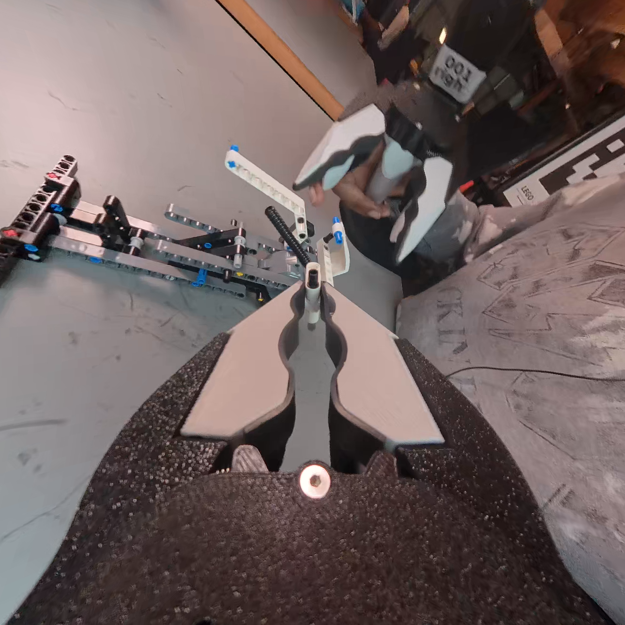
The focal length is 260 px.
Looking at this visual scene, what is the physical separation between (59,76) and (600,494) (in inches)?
19.90

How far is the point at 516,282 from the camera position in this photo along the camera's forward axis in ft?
0.890

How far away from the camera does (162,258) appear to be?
0.622 ft

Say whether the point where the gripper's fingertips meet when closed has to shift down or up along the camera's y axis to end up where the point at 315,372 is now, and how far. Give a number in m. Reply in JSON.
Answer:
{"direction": "down", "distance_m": 0.069}

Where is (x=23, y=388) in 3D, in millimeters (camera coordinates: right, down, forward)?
(-135, 35, 122)

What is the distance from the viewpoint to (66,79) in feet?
0.687

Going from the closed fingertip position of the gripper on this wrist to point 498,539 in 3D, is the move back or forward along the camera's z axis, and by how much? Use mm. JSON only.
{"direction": "back", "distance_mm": 108}

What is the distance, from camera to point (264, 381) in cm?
7.8

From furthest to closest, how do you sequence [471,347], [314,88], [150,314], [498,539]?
[314,88]
[471,347]
[150,314]
[498,539]

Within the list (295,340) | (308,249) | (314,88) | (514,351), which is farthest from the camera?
(314,88)

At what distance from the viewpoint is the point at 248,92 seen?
15.61 inches

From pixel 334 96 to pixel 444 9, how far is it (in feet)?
18.016

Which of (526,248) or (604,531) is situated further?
(526,248)

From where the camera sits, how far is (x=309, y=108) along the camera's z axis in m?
0.527

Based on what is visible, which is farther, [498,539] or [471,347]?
[471,347]

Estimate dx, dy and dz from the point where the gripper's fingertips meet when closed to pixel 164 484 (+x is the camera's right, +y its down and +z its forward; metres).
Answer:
(-0.031, 0.050, -0.098)

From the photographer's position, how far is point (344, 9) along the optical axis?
212.5cm

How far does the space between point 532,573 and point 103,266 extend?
0.221 meters

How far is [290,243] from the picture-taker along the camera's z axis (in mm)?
179

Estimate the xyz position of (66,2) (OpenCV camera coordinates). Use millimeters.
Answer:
(-231, -291, 246)

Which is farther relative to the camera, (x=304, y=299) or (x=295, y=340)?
(x=304, y=299)

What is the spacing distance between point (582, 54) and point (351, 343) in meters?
7.285

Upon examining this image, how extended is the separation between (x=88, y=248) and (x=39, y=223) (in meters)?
0.023

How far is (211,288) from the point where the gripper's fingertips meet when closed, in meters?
0.097

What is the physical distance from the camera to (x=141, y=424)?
0.066 m

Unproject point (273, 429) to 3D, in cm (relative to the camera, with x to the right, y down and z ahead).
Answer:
(-1.0, 3.1, 7.0)

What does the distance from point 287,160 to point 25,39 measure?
257 millimetres
